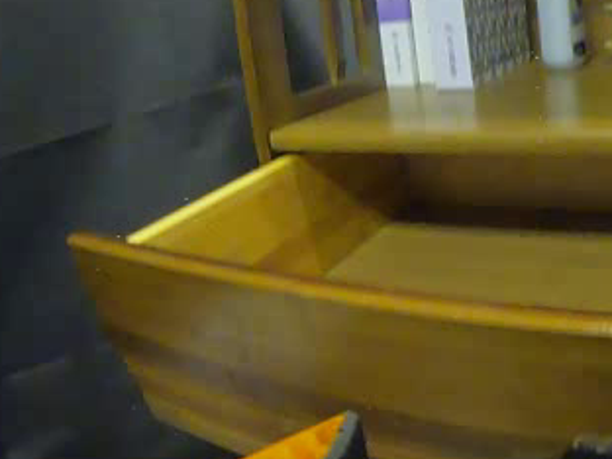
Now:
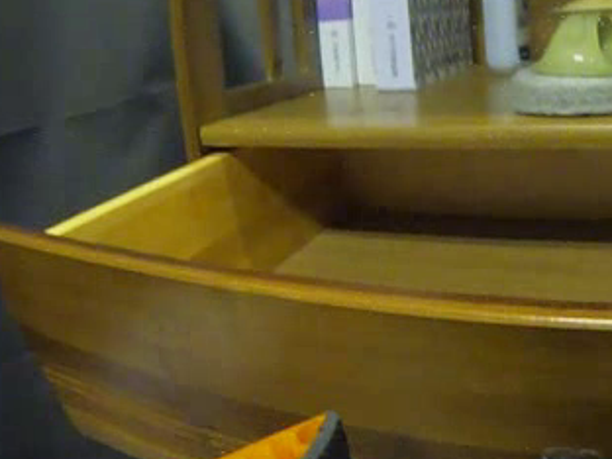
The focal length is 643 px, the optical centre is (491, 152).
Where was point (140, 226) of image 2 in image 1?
[213, 232]
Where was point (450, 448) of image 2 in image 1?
[491, 433]
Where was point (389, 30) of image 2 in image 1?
[447, 32]
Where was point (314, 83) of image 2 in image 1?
[377, 83]
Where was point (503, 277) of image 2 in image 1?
[558, 270]
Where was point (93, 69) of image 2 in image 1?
[161, 67]
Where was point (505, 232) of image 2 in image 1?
[562, 225]
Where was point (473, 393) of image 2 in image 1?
[511, 385]
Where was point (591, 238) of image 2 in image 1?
out of view
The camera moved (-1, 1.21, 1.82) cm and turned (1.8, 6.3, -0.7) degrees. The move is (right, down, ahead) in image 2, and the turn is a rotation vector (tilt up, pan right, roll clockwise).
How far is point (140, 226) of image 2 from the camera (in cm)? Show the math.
In image 1: (213, 232)
Lens distortion: too large to triangulate
Estimated depth ~ 30.1 cm
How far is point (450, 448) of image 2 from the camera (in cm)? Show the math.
In image 1: (491, 433)
Lens distortion: too large to triangulate
Estimated depth ~ 16.8 cm
